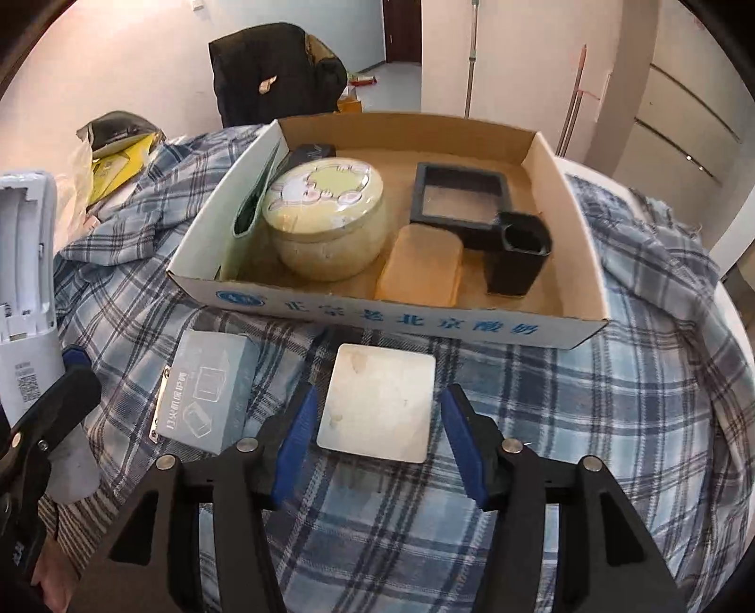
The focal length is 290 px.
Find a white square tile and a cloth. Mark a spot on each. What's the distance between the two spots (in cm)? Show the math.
White square tile: at (378, 403), depth: about 11.4 cm
Cloth: at (381, 524), depth: about 10.7 cm
Gap across the image: about 5.9 cm
Depth gap = 11.4 - 10.7 = 0.7 cm
Total distance = sqrt(gap across the image^2 + depth gap^2) = sqrt(5.9^2 + 0.7^2) = 5.9 cm
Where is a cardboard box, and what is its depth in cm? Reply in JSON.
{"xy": [565, 307], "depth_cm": 14.9}
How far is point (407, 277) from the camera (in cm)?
14.5
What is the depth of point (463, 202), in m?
0.196
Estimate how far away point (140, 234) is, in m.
0.196
